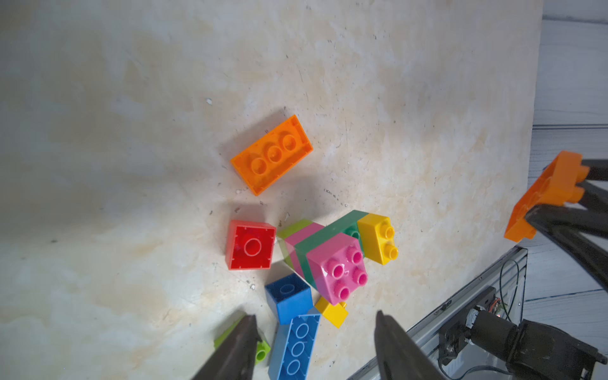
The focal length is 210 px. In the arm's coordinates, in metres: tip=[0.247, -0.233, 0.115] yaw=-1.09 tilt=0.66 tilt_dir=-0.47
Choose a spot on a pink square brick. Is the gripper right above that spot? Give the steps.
Pink square brick: at (336, 259)
Going straight down, the gripper lands at: (256, 262)
Gap right in the picture: about 0.035 m
Gap up in the picture: about 0.012 m
Picture right, in the arm's axes = (cos(yaw), sin(yaw)) = (cos(-1.09), sin(-1.09)) = (0.462, -0.887)
Picture up, in the arm's axes = (-sin(yaw), cos(yaw)) = (0.887, 0.462)
Move = gap right * picture right + gap up * picture up = 0.035 * (0.462, -0.887) + 0.012 * (0.887, 0.462) = (0.027, -0.026) m
New position = tip + move = (0.247, -0.233) + (0.027, -0.026) = (0.274, -0.259) m
Distance to move = sqrt(0.027^2 + (-0.026)^2) = 0.037 m
Lined up (within 0.02 m)? 0.037 >= 0.02, so no
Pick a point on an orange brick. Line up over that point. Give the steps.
Orange brick: at (273, 155)
Going straight down, the gripper lands at: (256, 262)
Gap right in the picture: about 0.020 m
Gap up in the picture: about 0.077 m
Picture right, in the arm's axes = (cos(yaw), sin(yaw)) = (cos(-1.09), sin(-1.09)) = (0.462, -0.887)
Picture up, in the arm's axes = (-sin(yaw), cos(yaw)) = (0.887, 0.462)
Move = gap right * picture right + gap up * picture up = 0.020 * (0.462, -0.887) + 0.077 * (0.887, 0.462) = (0.078, 0.018) m
New position = tip + move = (0.247, -0.233) + (0.078, 0.018) = (0.325, -0.215) m
Distance to move = sqrt(0.078^2 + 0.018^2) = 0.080 m
Lined up already (within 0.02 m)? 0.080 >= 0.02, so no
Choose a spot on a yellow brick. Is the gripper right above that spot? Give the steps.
Yellow brick: at (376, 231)
Going straight down, the gripper lands at: (256, 262)
Gap right in the picture: about 0.071 m
Gap up in the picture: about 0.024 m
Picture right, in the arm's axes = (cos(yaw), sin(yaw)) = (cos(-1.09), sin(-1.09)) = (0.462, -0.887)
Picture up, in the arm's axes = (-sin(yaw), cos(yaw)) = (0.887, 0.462)
Move = gap right * picture right + gap up * picture up = 0.071 * (0.462, -0.887) + 0.024 * (0.887, 0.462) = (0.054, -0.052) m
New position = tip + move = (0.247, -0.233) + (0.054, -0.052) = (0.301, -0.285) m
Distance to move = sqrt(0.054^2 + (-0.052)^2) = 0.075 m
Lined up (within 0.02 m)? 0.075 >= 0.02, so no
